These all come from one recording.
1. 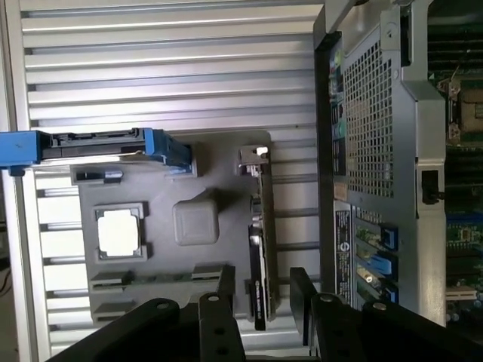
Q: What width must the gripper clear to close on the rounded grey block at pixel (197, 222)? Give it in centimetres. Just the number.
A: 2.9
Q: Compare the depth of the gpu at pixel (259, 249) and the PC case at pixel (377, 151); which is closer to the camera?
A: PC case
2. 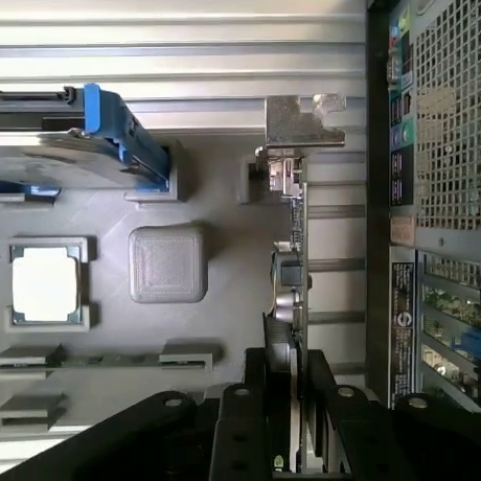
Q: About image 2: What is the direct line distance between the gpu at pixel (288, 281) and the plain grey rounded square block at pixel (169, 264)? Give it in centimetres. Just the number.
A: 4.5
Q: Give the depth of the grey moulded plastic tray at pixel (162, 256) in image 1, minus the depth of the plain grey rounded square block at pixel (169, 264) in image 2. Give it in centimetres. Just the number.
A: 17.9
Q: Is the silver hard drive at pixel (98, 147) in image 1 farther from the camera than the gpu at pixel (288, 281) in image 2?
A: yes
